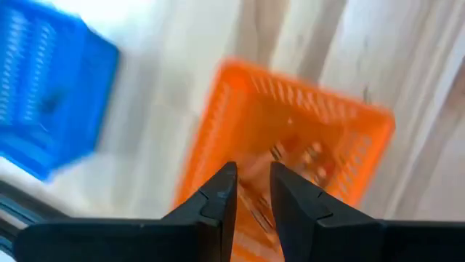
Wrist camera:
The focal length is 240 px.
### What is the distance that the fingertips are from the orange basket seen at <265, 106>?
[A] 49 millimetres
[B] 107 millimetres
B

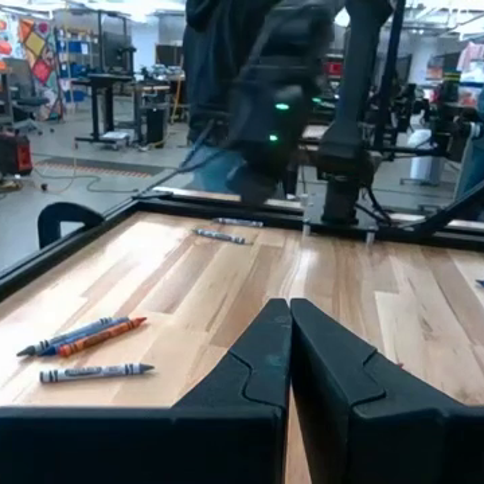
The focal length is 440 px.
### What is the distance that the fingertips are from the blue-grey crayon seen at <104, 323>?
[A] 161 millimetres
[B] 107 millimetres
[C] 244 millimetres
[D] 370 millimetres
D

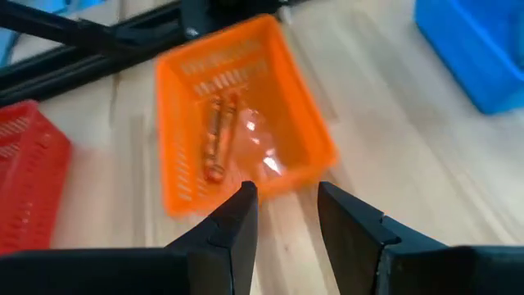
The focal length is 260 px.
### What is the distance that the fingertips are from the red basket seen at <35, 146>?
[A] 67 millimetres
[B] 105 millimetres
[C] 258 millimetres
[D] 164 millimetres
C

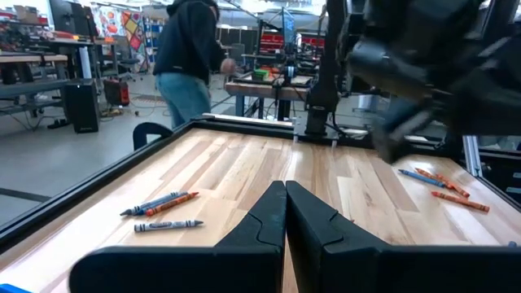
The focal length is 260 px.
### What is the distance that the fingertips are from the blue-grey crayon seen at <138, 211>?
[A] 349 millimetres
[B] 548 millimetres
A

